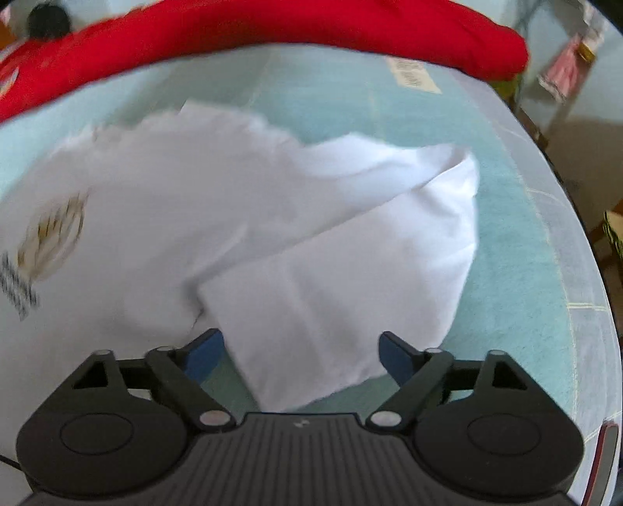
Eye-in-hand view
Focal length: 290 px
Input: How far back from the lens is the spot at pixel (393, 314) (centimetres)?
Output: Roughly 19.1 centimetres.
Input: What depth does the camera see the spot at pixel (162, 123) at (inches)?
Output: Roughly 11.3 inches.
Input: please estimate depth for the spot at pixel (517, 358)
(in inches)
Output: Roughly 7.0 inches.
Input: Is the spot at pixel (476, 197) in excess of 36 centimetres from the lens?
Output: No.
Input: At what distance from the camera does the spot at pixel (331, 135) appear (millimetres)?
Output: Roughly 280 millimetres.
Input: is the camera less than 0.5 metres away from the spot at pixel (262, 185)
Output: Yes.
